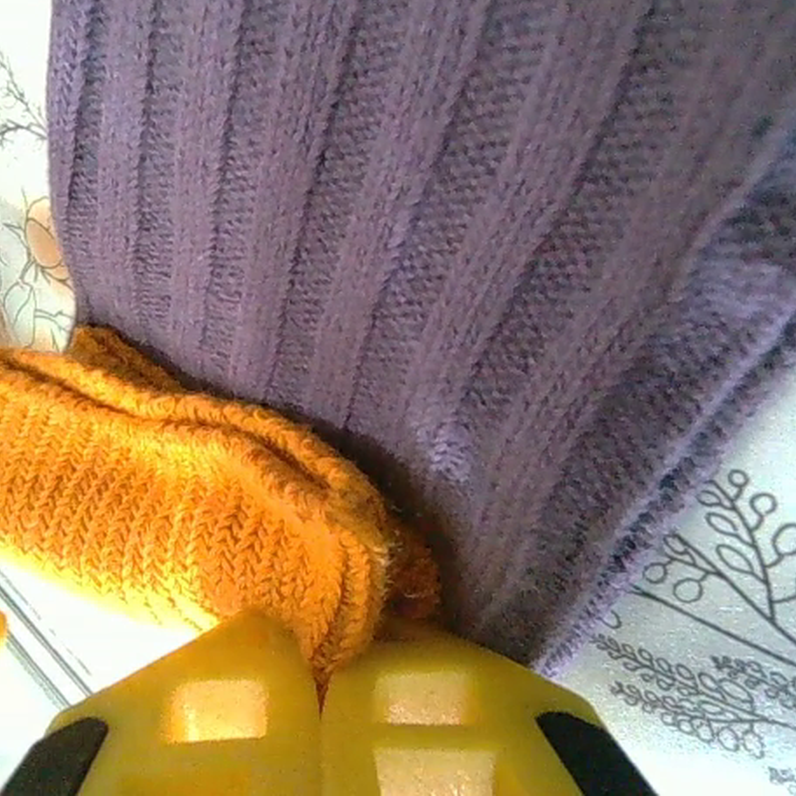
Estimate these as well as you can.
If I tell a helper to swap the purple ribbed sock located at (x=447, y=220) with the orange knitted cuff located at (x=170, y=484), in which direction would they carry the orange knitted cuff located at (x=170, y=484) across the image, left or right?

Right

To move the view from the purple ribbed sock located at (x=447, y=220) over to the orange knitted cuff located at (x=170, y=484), should the frame pan left or right?

Left

Sweeping upward from the bottom border of the picture, would the orange knitted cuff located at (x=170, y=484) be reached after the purple ribbed sock located at (x=447, y=220)?

No

